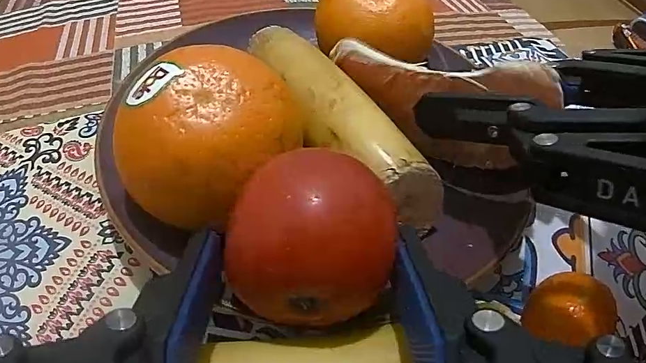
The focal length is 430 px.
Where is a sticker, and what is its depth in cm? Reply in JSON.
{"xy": [155, 84], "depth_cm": 12.9}
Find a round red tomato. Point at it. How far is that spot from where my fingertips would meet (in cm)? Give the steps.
Where the fingertips would meet: pixel (306, 241), depth ≈ 13.1 cm
Round red tomato: pixel (311, 231), depth ≈ 9.6 cm
Ahead = object depth − fingertip depth = 9.6 − 13.1 = -3.5 cm
Right of the fingertips ≈ 0.1 cm
Down from the fingertips ≈ -1.1 cm
Distance = √(ahead² + right² + down²) = √((-3.5)² + 0.1² + (-1.1)²) = 3.7 cm
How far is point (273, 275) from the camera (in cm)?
9.6
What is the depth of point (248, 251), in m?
0.099
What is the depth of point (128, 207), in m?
0.145
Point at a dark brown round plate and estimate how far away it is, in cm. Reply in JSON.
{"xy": [474, 238], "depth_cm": 14.8}
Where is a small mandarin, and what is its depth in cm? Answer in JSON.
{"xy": [569, 308], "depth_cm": 11.2}
